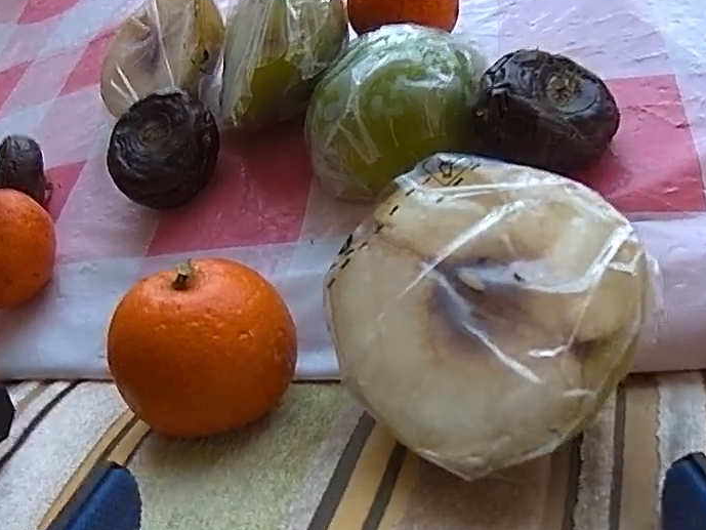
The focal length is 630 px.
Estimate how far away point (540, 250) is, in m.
0.117
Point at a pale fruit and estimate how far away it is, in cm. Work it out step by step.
Location: (487, 302)
Edges: (387, 425), (588, 189)
Size in pixels = sqrt((588 - 387)^2 + (425 - 189)^2) = 310 px
Real size: about 6.0 cm
Distance = focal length * real size / size in pixels = 630 * 6.0 / 310 = 12.2 cm
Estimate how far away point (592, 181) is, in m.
0.160
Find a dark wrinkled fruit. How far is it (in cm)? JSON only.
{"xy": [162, 145], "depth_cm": 18.9}
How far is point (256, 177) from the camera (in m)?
0.199
